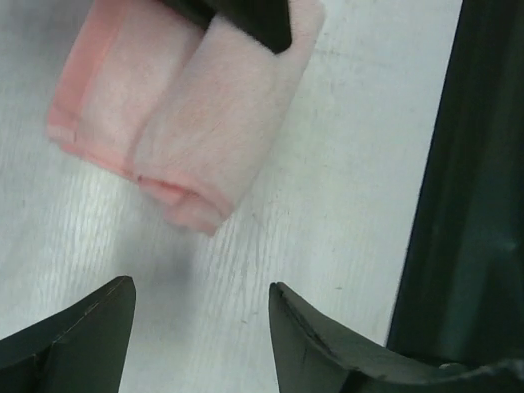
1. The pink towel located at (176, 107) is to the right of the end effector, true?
No
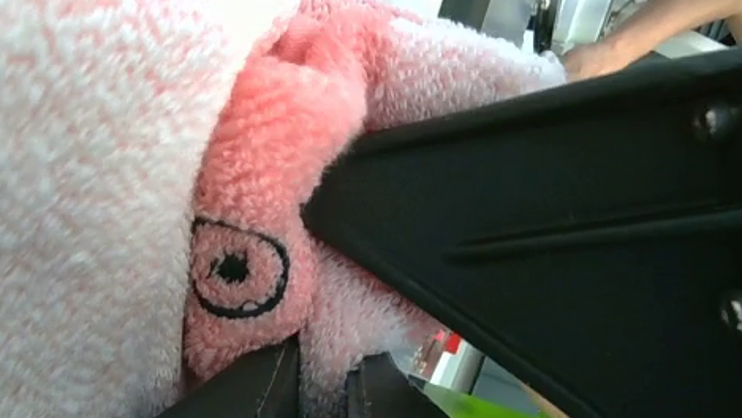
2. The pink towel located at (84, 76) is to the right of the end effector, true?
No
